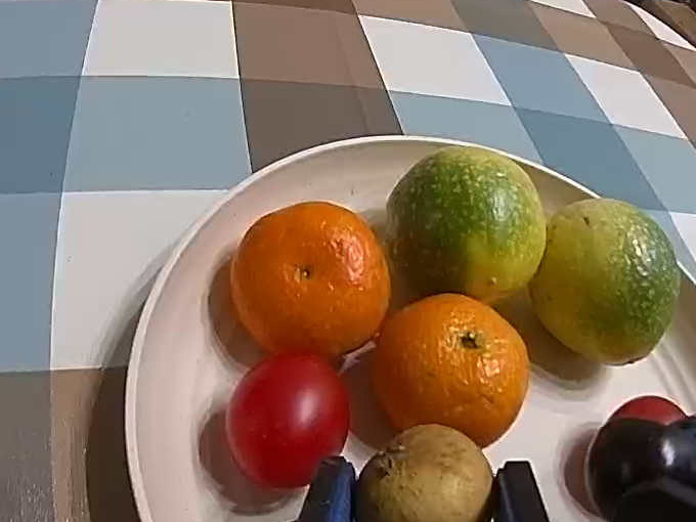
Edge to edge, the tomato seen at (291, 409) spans 28 millimeters.
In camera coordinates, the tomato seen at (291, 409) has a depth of 137 millimeters.
